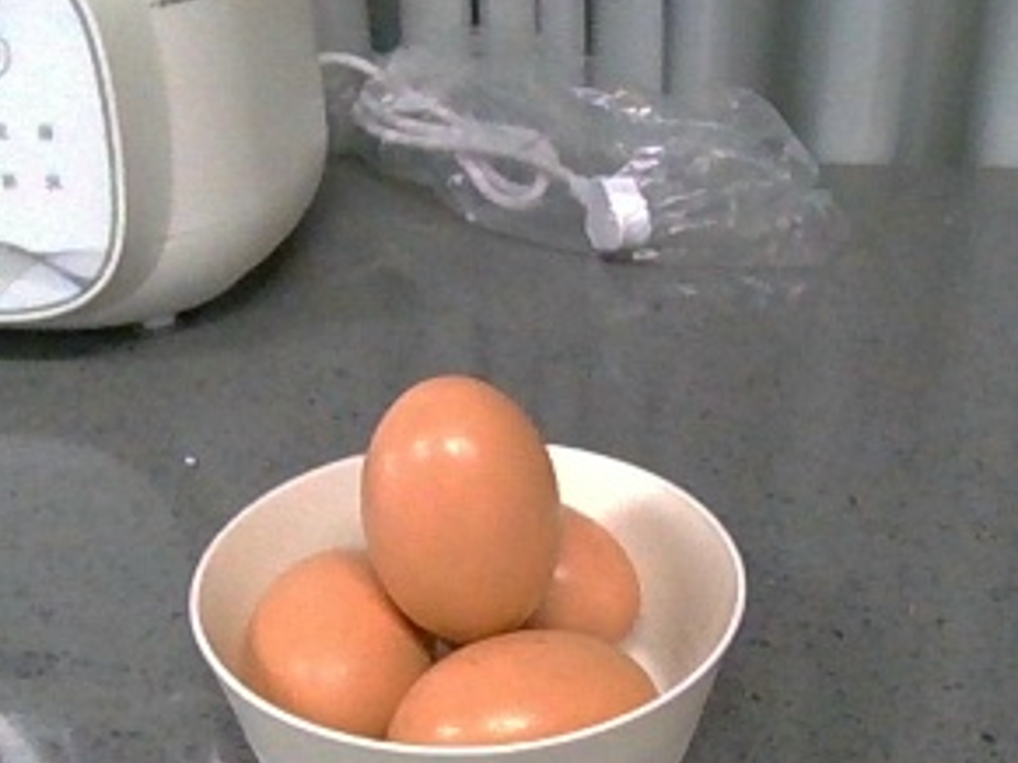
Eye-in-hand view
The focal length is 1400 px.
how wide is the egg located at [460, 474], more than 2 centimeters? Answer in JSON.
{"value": true}
